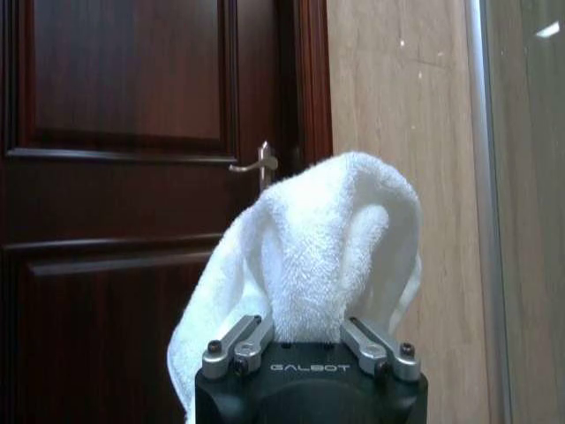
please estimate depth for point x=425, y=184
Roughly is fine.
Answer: 78 centimeters
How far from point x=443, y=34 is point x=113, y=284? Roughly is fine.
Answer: 98 centimeters
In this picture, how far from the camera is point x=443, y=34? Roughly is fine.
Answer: 83 centimeters
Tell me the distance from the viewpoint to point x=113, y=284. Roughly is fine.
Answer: 60 centimeters
